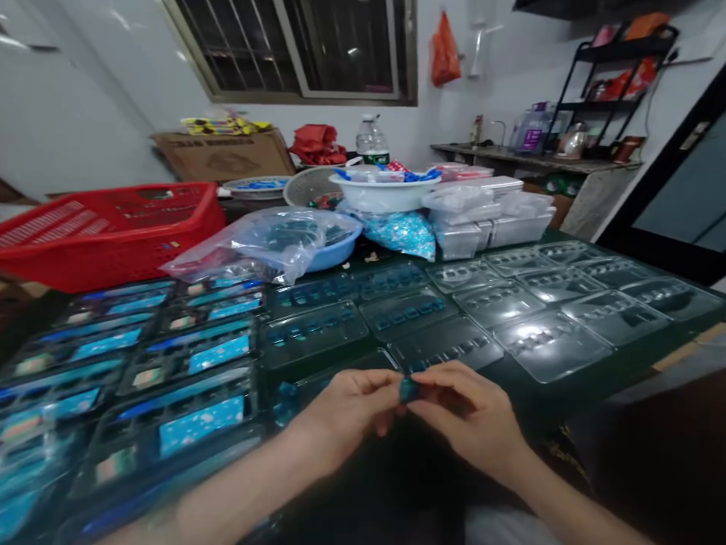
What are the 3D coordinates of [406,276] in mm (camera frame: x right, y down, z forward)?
(97, 11, 526)

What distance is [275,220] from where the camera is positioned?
0.48 m

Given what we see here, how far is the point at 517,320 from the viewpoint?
36.4cm

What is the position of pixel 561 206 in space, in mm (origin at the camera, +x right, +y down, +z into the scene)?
(1140, -518, 1146)

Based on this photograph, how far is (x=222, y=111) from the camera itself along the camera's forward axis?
1070mm

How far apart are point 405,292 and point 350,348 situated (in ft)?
0.55

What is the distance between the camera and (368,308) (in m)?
0.45

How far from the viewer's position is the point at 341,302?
1.586 feet

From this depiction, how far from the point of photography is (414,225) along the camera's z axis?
1.857ft

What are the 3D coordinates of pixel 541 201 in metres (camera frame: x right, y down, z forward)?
(0.460, -0.250, 0.528)

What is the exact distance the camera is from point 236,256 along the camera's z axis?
497 mm

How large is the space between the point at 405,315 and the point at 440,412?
0.764ft

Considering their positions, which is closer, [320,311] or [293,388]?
[293,388]

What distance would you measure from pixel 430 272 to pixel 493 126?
78.63 inches

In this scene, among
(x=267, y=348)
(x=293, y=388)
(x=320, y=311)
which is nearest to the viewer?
(x=293, y=388)

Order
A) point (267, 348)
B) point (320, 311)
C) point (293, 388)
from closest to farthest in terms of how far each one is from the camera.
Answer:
point (293, 388) → point (267, 348) → point (320, 311)

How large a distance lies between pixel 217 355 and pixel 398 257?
0.40 metres

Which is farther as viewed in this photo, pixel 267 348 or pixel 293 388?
pixel 267 348

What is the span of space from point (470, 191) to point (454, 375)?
53.6 cm

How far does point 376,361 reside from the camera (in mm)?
355

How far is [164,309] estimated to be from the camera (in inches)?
21.56

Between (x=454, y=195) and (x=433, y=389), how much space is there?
0.51 m
